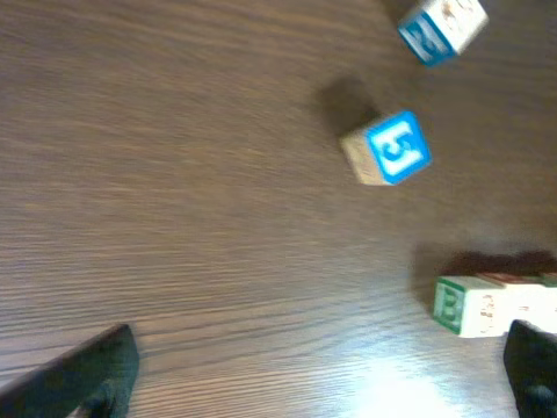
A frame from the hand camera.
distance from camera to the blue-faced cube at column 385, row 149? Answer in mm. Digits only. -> 195
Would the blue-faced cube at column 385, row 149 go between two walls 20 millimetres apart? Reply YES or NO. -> NO
